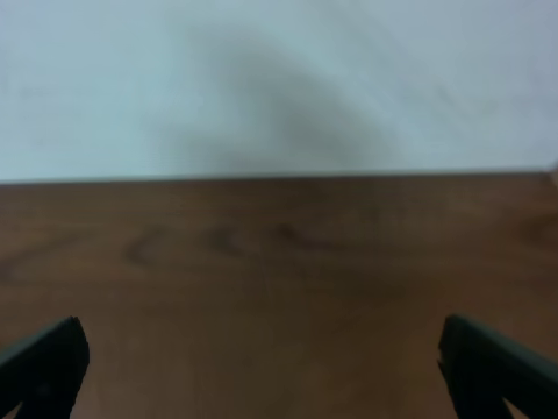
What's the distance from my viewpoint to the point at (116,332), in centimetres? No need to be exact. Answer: 35
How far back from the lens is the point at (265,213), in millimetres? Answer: 442
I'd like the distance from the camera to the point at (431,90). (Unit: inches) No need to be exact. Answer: 15
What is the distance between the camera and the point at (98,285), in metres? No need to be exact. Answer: 0.37
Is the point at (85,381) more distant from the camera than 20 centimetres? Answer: yes
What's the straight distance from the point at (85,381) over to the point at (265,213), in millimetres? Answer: 246
